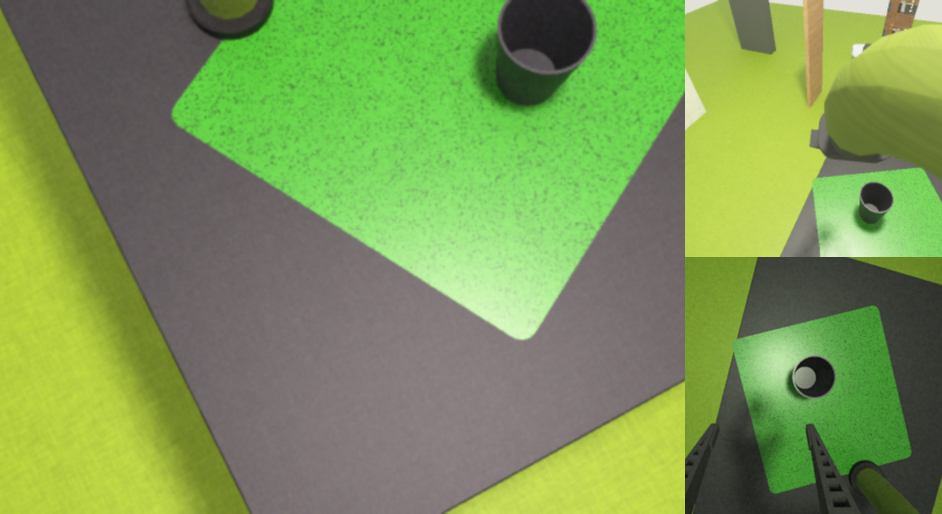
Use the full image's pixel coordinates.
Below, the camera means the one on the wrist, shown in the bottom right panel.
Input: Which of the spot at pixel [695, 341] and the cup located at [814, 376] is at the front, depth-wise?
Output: cup located at [814, 376]
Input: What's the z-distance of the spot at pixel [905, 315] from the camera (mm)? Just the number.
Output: 562
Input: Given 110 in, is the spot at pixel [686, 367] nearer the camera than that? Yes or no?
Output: yes
